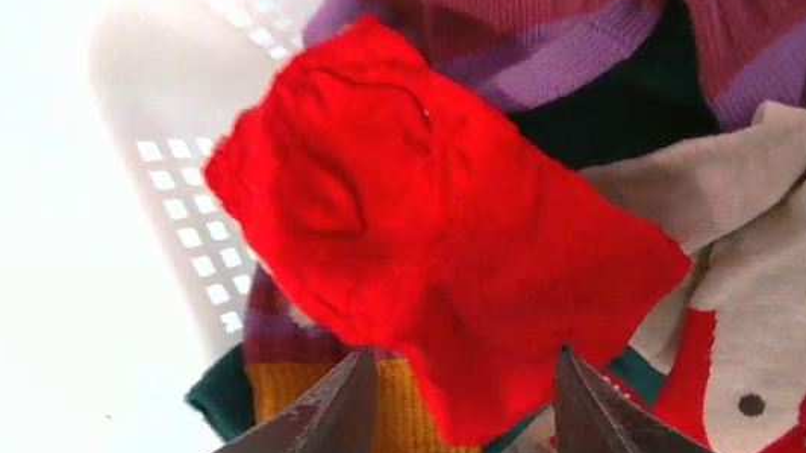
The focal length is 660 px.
Which way, and how far, should the hand shift sideways to be centered on the clipped red sock at pixel (431, 237), in m? No need to be exact.
Left by 0.01 m.
Still short of the clipped red sock at pixel (431, 237) after the jaws advance 0.02 m straight ahead? Answer yes or no.
Yes.
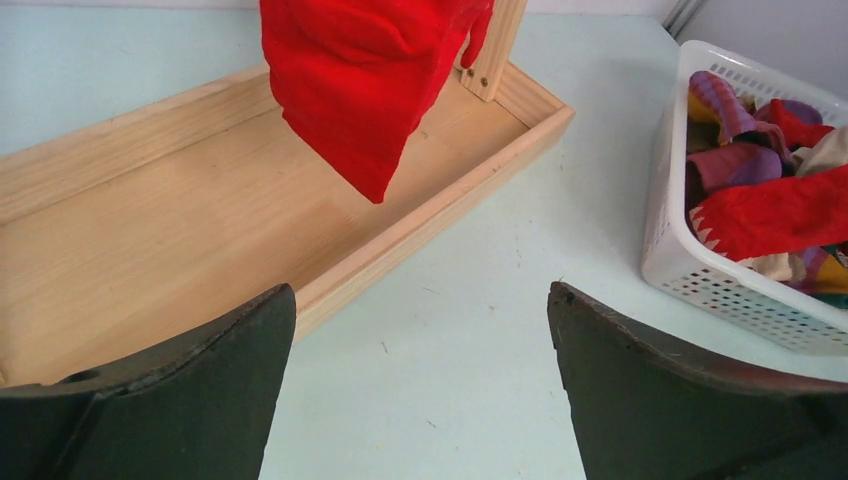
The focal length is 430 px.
Which way, and how far, should the hand shift sideways to be centered on the clipped red sock at pixel (781, 215), in m? No need to be exact.
Right by 0.31 m.
Still short of the clipped red sock at pixel (781, 215) after the jaws advance 0.36 m straight ahead? Answer yes or no.
No.
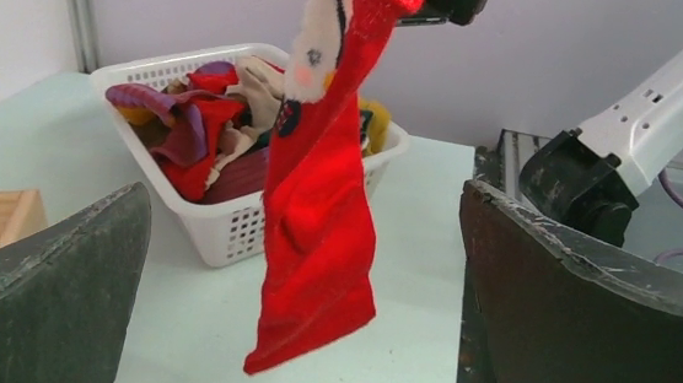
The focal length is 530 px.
Still short of the red sock at pixel (321, 243) after the jaws advance 0.04 m straight ahead? Answer yes or no.
No.
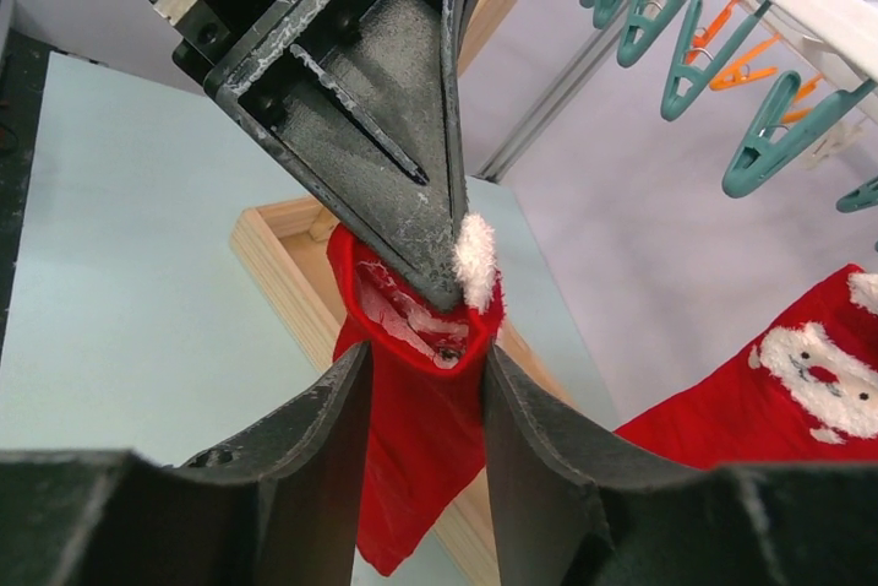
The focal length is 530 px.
Still short of the sock at pixel (828, 392) after the jaws advance 0.085 m straight ahead? Answer yes or no.
No.
